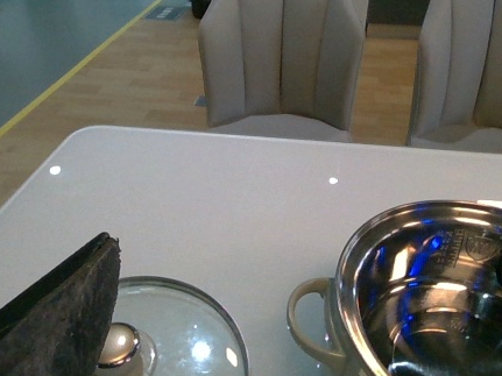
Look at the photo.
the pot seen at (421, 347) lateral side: right
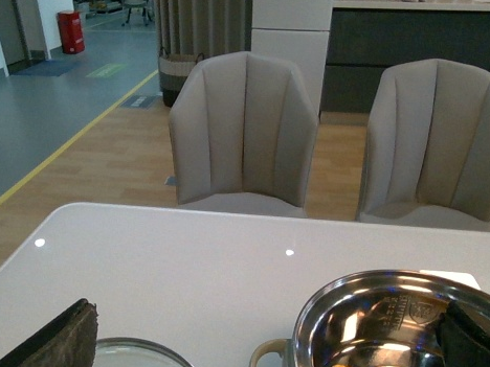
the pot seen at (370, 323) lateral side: right
